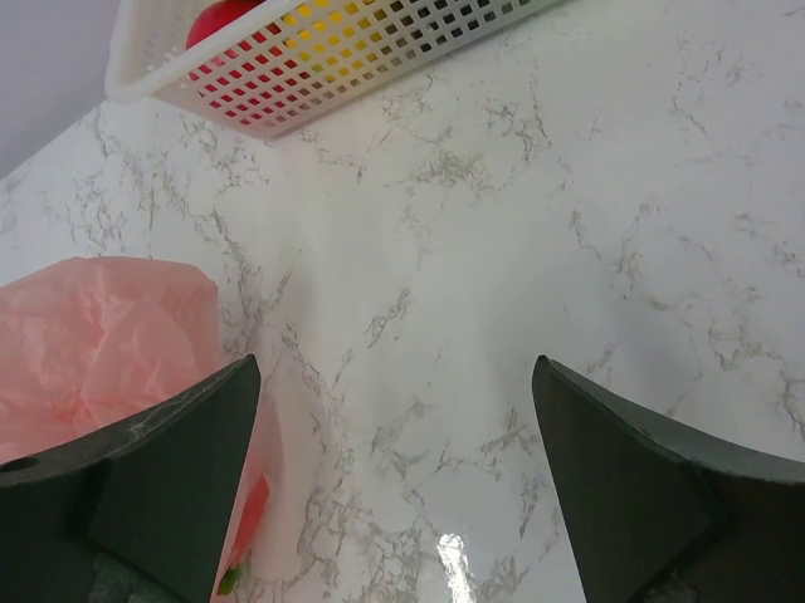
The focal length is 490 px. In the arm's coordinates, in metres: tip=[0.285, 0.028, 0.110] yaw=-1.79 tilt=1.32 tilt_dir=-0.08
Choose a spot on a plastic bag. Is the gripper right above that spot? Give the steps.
Plastic bag: at (107, 336)
Spot straight below the gripper: (496, 422)
Error right in the picture ≈ -0.146 m
Error up in the picture ≈ 0.035 m
Picture right, in the arm's axes = (cos(yaw), sin(yaw)) = (cos(-1.79), sin(-1.79)) = (-0.217, -0.976)
Picture up, in the arm's axes = (-sin(yaw), cos(yaw)) = (0.976, -0.217)
Move = error right × picture right + error up × picture up = -0.146 × (-0.217, -0.976) + 0.035 × (0.976, -0.217) = (0.066, 0.135) m
Target = tip + move = (0.285, 0.028) + (0.066, 0.135) = (0.351, 0.163) m
Length of the move = √(0.066² + 0.135²) = 0.150 m
Lined up (within 0.02 m)? 0.150 ≥ 0.02, so no
